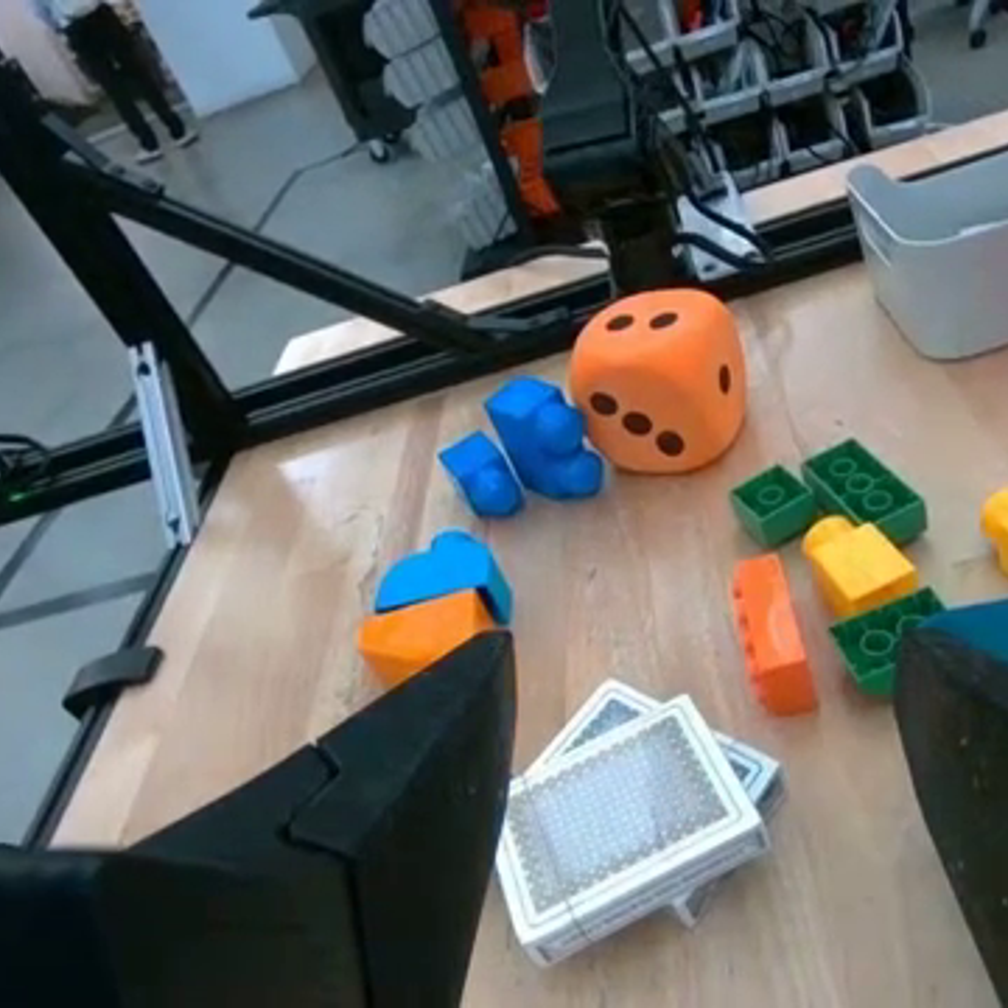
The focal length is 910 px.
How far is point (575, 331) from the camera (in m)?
0.671
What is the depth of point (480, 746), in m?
0.086
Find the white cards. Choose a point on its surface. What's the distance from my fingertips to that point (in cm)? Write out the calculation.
Where the fingertips would meet: at (701, 664), depth: about 10.9 cm
White cards: at (625, 802), depth: about 32.6 cm
Forward = object depth - fingertip depth = 32.6 - 10.9 = 21.7 cm
Right of the fingertips: about -0.6 cm
Down from the fingertips: about 8.7 cm
Total distance = sqrt(forward^2 + right^2 + down^2) = sqrt(21.7^2 + (-0.6)^2 + 8.7^2) = 23.4 cm
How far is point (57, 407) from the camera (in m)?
3.086
